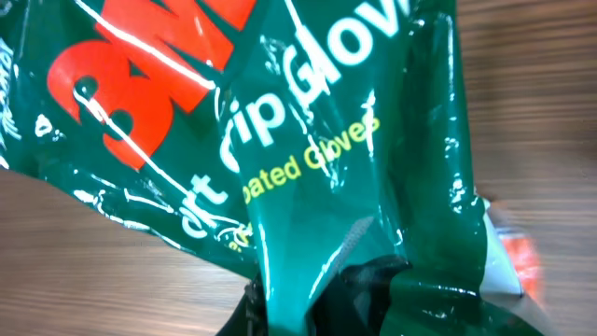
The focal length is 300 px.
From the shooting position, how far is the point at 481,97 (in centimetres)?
11.0

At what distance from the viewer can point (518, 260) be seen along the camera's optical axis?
125mm

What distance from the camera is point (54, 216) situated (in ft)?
0.603

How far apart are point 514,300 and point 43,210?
255 millimetres

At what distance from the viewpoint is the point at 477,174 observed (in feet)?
0.386

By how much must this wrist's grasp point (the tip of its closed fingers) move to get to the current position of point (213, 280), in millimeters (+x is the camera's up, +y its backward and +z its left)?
(-29, -74, 47)

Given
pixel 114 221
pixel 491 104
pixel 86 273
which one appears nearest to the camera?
pixel 491 104

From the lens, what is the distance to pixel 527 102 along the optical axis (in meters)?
0.107

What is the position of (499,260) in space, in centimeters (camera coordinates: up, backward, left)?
(-3.7, -11.9, -8.0)

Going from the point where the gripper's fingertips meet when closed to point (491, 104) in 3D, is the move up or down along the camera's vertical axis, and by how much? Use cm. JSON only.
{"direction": "up", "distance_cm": 5.7}

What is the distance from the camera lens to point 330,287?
77 millimetres

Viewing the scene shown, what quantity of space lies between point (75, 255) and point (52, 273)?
3.1 cm

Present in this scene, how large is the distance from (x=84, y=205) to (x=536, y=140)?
0.735 feet

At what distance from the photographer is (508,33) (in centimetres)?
10.2

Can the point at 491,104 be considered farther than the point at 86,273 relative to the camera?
No

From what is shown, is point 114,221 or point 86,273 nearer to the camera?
point 114,221

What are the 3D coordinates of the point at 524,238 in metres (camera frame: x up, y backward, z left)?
(-0.028, -0.121, -0.091)

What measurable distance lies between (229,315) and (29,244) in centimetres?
14.4

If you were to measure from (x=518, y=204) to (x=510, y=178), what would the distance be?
1.2cm

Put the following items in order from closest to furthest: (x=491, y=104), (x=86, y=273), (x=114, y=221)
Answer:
(x=491, y=104) → (x=114, y=221) → (x=86, y=273)

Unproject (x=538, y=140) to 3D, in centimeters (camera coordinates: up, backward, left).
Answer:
(1.0, -10.9, -8.8)

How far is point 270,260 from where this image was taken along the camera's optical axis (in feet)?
0.233

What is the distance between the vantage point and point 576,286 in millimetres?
123

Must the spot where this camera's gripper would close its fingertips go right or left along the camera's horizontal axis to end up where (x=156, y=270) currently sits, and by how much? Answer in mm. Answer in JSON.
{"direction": "left", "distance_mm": 83}

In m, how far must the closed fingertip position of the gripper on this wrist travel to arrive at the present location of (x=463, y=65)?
0.093

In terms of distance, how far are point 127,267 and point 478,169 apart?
7.67 inches
